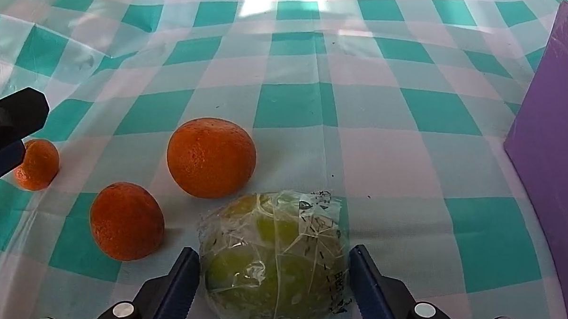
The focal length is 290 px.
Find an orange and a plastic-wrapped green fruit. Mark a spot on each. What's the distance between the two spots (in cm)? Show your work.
Orange: at (211, 156), depth ≈ 13.0 cm
Plastic-wrapped green fruit: at (274, 265), depth ≈ 9.2 cm
Difference across the image ≈ 4.8 cm
Depth difference = 13.0 - 9.2 = 3.8 cm
Total distance = √(difference across the image² + depth difference²) = √(4.8² + 3.8²) = 6.1 cm
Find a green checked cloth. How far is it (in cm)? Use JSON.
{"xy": [374, 52], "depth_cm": 26.1}
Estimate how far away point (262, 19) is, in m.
0.339
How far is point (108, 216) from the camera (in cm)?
11.5
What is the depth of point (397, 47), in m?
0.267
